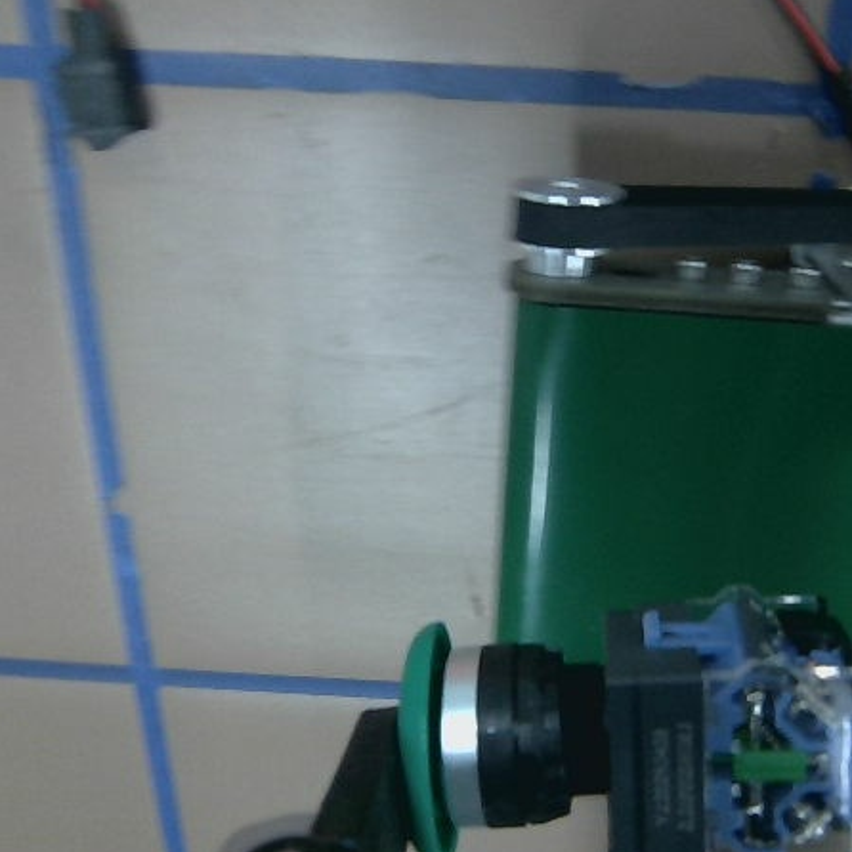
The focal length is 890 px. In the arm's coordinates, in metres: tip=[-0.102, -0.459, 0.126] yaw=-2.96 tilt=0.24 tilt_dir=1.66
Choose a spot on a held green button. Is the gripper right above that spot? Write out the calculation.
Held green button: at (644, 753)
Going straight down, the gripper lands at: (622, 741)
Error right in the image ≈ 0.002 m
Error up in the image ≈ 0.019 m
Image right, in the arm's axes = (cos(yaw), sin(yaw)) = (cos(-2.96), sin(-2.96)) = (-0.984, -0.181)
Image up, in the arm's axes = (-sin(yaw), cos(yaw)) = (0.181, -0.984)
Move = error right × image right + error up × image up = 0.002 × (-0.984, -0.181) + 0.019 × (0.181, -0.984) = (0.001, -0.019) m
New position = tip + move = (-0.102, -0.459) + (0.001, -0.019) = (-0.101, -0.478) m
Length of the move = √(0.001² + (-0.019)²) = 0.019 m
Lined up (within 0.02 m)? 0.019 < 0.02, so yes
